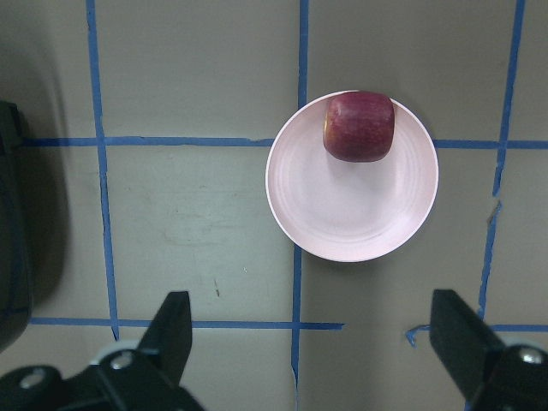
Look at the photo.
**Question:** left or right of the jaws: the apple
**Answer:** right

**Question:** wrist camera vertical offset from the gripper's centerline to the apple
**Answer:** 6.5 cm up

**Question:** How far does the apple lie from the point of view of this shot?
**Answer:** 39.1 cm

